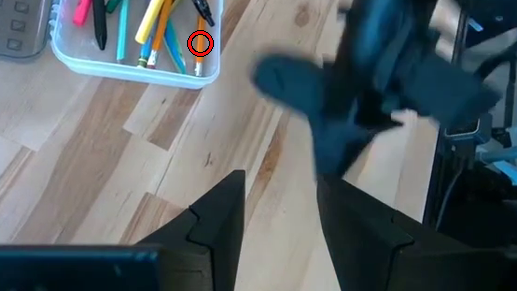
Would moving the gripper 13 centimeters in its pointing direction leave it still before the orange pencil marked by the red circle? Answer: yes
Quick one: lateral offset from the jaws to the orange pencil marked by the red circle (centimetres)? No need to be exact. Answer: left by 7 centimeters
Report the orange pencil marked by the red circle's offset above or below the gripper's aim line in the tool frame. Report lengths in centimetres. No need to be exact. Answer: up by 4 centimeters
